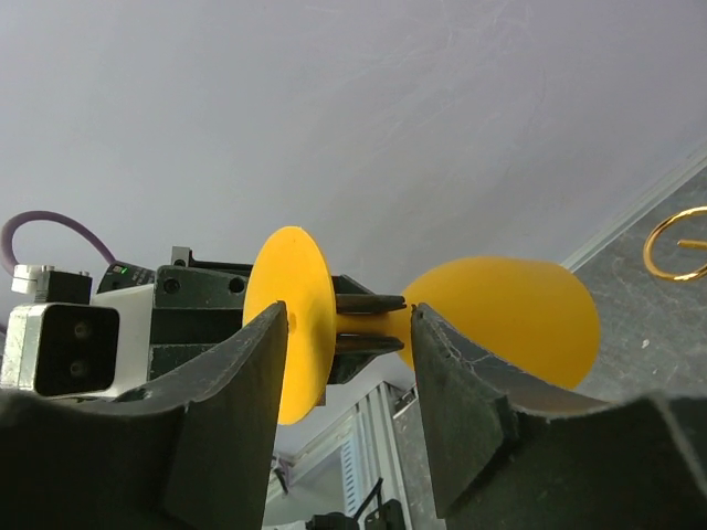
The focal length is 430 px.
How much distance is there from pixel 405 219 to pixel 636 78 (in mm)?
341

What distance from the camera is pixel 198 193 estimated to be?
22.52 inches

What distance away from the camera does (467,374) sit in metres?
0.085

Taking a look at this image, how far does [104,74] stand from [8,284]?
33.4 cm

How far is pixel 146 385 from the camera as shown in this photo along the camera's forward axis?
0.081 m

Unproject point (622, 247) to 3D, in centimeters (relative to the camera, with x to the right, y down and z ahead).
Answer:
(35.1, -2.4, 55.7)

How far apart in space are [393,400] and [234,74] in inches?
22.70

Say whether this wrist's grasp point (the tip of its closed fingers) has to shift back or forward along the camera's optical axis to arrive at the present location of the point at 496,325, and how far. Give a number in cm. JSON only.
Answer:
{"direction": "forward", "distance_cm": 4.0}

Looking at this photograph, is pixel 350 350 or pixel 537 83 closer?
pixel 350 350

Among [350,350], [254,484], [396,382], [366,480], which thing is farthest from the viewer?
[396,382]

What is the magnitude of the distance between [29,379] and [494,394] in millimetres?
195

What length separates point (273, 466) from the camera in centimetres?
85.3

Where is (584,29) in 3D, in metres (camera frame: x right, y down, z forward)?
(0.274, -0.281, 0.504)

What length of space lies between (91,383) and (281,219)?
0.422 m

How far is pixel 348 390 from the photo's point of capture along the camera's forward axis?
2.656ft

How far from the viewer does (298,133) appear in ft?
1.779

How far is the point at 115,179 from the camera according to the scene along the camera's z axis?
0.551 metres

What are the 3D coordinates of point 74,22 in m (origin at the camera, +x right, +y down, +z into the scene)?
(-0.296, -0.260, 0.454)

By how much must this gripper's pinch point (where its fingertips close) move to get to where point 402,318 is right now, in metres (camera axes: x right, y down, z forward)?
(0.022, 0.005, 0.031)

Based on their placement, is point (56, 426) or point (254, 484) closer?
point (56, 426)

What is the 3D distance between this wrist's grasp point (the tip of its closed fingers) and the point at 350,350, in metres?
0.030

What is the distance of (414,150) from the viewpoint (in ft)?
1.867

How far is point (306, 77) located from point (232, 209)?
19.9 cm

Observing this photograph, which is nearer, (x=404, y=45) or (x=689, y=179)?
(x=404, y=45)

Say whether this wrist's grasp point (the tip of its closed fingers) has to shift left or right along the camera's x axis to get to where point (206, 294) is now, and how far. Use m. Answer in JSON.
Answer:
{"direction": "left", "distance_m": 0.070}

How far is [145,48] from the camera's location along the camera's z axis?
0.473 metres

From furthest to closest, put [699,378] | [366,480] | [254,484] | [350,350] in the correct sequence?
[366,480] > [699,378] > [350,350] > [254,484]
